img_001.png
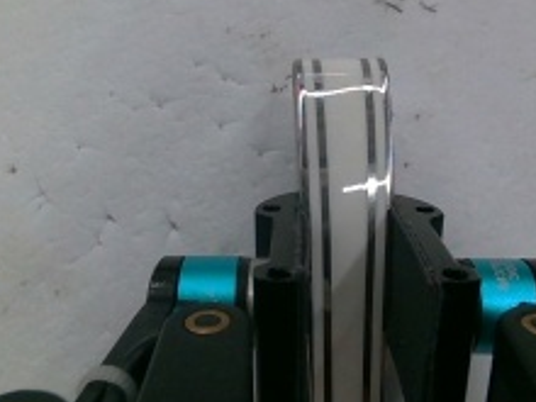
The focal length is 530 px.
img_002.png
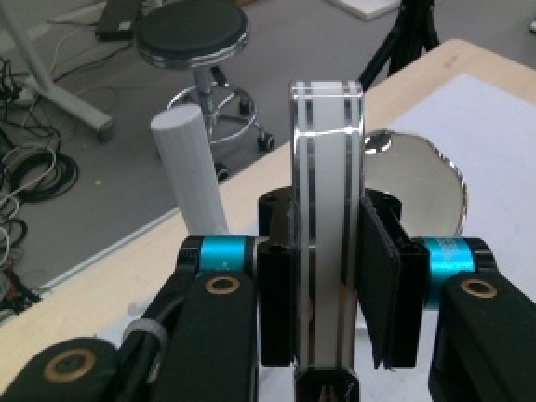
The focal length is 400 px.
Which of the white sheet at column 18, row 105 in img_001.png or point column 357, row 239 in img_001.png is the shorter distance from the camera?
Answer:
I'd say point column 357, row 239 in img_001.png.
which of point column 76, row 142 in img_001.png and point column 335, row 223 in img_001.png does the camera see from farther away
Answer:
Point column 76, row 142 in img_001.png, I'd say.
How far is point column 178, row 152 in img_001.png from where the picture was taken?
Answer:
Approximately 0.120 m.
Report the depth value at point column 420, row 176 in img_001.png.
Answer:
Close to 0.116 m.
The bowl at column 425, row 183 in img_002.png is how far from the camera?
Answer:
Its depth is about 0.383 m.
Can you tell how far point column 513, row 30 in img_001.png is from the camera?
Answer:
0.123 m, roughly.
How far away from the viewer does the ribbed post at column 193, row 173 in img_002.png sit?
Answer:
Roughly 0.160 m.
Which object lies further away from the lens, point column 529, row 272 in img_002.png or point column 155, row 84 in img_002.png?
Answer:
Point column 155, row 84 in img_002.png is the farther one.
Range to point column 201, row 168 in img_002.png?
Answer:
Approximately 0.161 m.
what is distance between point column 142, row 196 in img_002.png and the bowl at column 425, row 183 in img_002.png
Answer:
~1.111 m
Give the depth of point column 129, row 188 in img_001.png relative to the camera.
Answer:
Close to 0.118 m.
